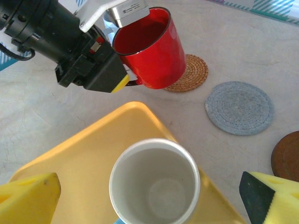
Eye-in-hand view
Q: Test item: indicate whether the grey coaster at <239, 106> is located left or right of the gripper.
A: Right.
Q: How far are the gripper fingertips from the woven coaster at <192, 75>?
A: Around 30.6 centimetres.
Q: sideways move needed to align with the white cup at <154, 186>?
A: Right by 0.8 centimetres.
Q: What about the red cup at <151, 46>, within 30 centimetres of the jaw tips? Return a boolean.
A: True
